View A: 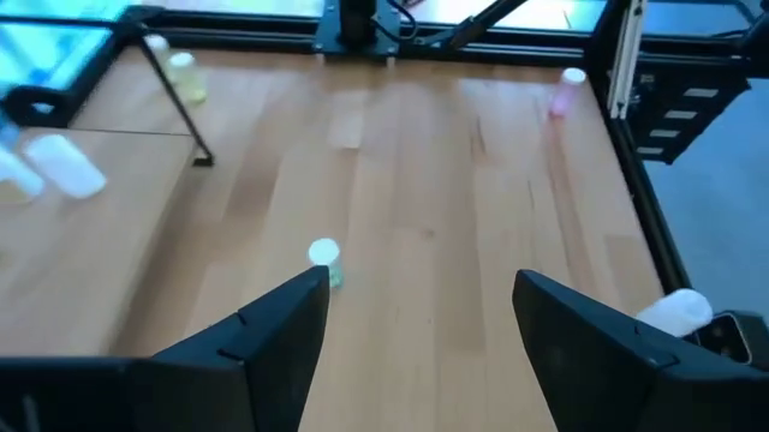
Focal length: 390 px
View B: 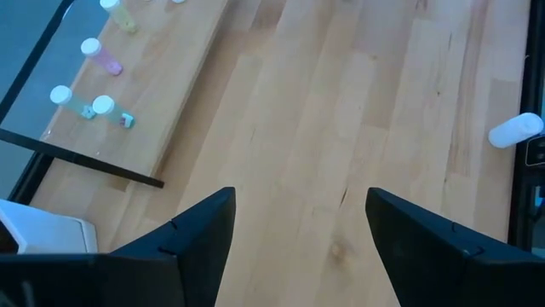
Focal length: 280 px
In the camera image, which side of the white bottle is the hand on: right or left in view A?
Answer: Right
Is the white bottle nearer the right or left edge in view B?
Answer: Right
